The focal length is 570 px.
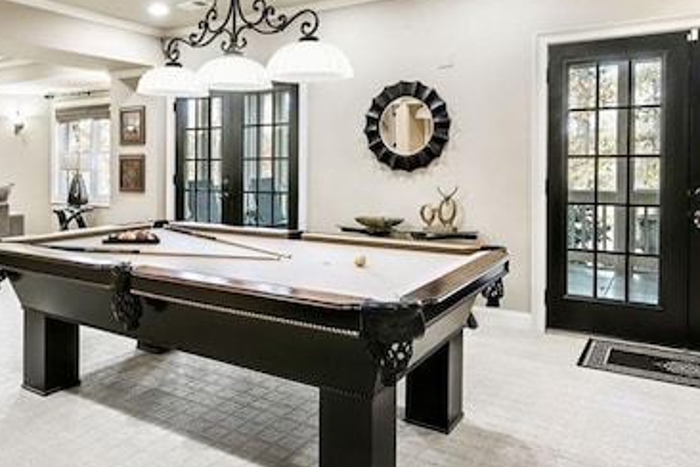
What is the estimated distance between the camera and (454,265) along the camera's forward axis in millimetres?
2604

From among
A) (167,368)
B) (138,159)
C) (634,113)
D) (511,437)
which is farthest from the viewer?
(138,159)

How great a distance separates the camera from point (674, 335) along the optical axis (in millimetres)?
4052

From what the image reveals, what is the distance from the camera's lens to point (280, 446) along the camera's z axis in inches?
100

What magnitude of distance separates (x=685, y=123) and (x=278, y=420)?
10.4 feet

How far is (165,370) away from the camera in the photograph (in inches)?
133

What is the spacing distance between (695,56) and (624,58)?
0.40m

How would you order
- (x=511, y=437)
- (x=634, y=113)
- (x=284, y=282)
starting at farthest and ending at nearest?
(x=634, y=113) → (x=511, y=437) → (x=284, y=282)

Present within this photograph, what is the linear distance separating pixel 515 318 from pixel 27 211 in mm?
7718

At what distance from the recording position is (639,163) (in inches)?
159

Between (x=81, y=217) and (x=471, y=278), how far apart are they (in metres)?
6.72

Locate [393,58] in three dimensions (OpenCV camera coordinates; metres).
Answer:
(0.35, -1.47, 4.67)

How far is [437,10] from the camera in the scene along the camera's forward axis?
14.7ft

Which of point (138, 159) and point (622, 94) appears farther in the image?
point (138, 159)

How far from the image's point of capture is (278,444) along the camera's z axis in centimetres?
256

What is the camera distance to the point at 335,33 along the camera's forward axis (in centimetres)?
492

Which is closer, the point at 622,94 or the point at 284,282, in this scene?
the point at 284,282

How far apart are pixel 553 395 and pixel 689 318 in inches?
54.3

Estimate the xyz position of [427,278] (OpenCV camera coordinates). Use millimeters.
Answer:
(296, 170, 2319)

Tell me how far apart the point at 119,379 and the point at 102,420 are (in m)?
0.52

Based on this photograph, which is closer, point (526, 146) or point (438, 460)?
point (438, 460)

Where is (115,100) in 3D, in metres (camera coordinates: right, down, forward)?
(-2.76, -1.56, 6.29)

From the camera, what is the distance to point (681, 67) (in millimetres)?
3838
